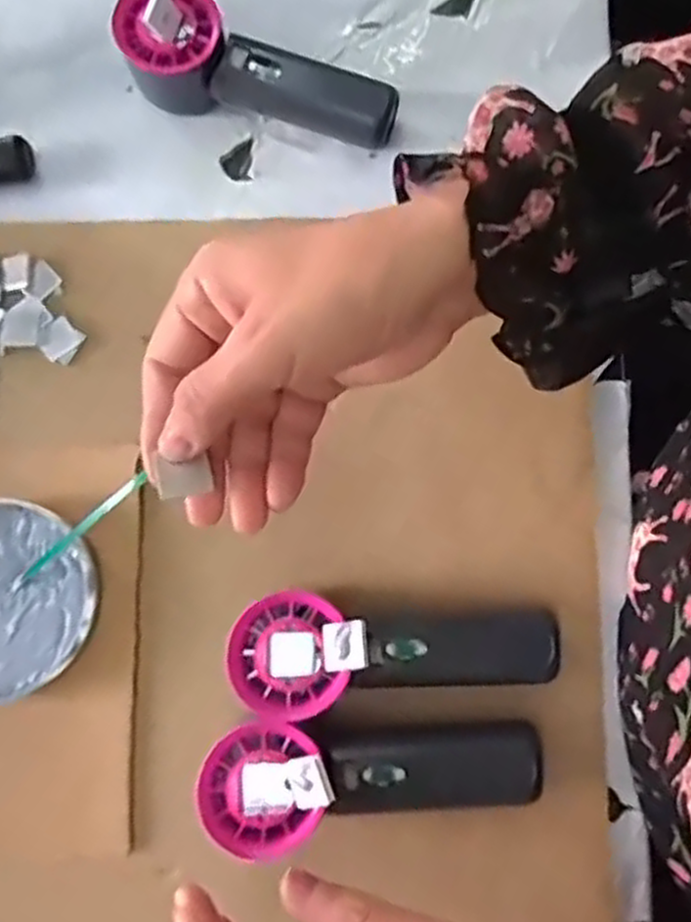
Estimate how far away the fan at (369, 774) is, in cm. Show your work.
Opposite edges: (195, 790), (541, 790)
Actual size ≈ 16.3 cm
Apparent size = 541 - 195 = 346 px
Focal length ≈ 780 px
Distance = focal length · actual size / apparent size = 780 · 16.3 / 346 = 36.7 cm
